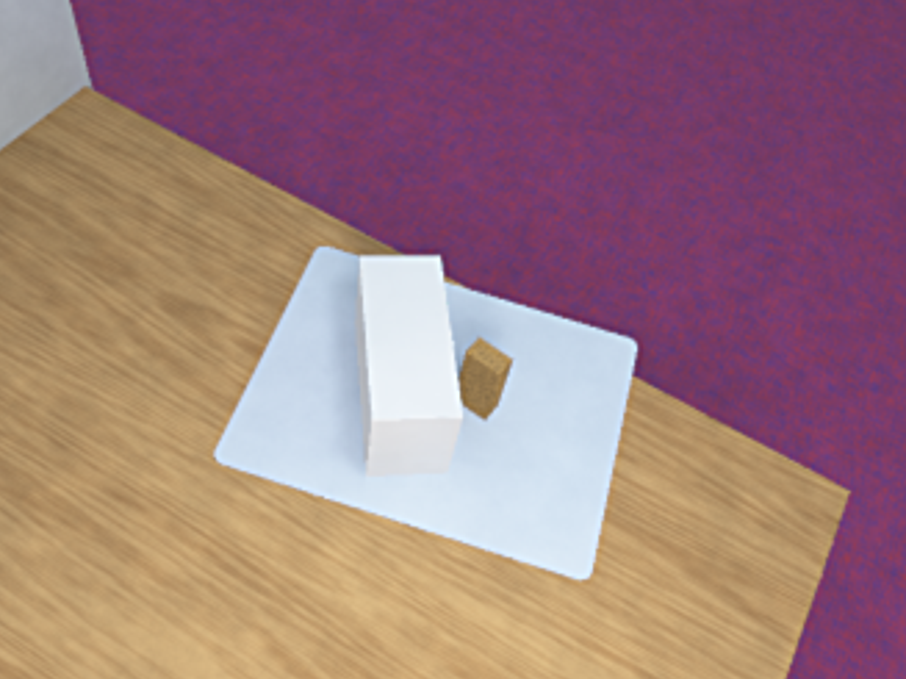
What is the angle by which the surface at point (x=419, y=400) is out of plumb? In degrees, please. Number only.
90
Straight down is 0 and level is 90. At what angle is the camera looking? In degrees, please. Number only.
36
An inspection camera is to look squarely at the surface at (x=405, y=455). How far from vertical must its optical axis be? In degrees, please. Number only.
90
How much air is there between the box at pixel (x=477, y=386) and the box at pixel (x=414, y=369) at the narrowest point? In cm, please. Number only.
2.0
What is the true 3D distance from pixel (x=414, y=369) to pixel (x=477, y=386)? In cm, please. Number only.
11.9
